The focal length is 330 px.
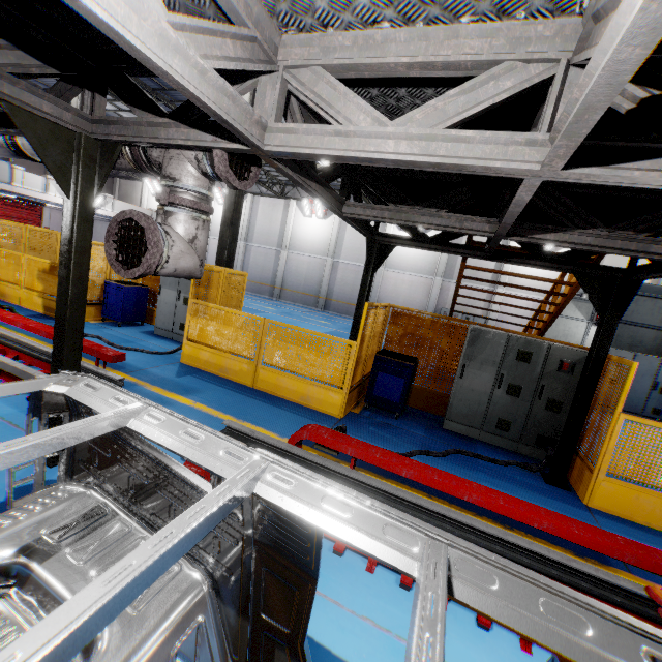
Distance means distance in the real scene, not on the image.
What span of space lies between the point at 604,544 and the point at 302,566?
3.42m

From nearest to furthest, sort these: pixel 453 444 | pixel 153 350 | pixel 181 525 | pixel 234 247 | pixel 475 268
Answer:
1. pixel 181 525
2. pixel 453 444
3. pixel 475 268
4. pixel 153 350
5. pixel 234 247

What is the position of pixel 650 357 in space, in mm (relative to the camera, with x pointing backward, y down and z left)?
(-10867, 866, -10477)

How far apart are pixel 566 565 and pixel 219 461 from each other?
3.82 m

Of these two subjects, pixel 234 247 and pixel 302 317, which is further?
pixel 302 317

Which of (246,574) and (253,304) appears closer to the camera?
(246,574)

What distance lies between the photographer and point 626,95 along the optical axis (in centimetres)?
182

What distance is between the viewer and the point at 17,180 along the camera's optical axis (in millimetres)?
19719

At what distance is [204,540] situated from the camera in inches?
62.9

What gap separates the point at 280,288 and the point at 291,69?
978 inches

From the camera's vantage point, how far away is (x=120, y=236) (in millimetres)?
2953

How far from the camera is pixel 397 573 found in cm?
308

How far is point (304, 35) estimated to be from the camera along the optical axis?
238 centimetres

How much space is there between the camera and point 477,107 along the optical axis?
204 centimetres

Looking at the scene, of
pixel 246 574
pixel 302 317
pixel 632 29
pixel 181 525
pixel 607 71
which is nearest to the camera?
pixel 181 525

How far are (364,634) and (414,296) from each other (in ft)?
72.7

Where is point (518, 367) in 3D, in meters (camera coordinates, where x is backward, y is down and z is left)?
(-6.29, 0.70, -3.57)

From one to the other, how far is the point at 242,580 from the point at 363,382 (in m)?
5.95

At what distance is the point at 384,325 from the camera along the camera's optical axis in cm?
790

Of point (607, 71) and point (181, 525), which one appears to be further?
point (607, 71)

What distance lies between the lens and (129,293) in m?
9.49

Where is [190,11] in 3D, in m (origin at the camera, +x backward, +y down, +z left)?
(-2.39, -2.31, 1.01)

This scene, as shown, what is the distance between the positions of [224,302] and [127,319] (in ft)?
11.0
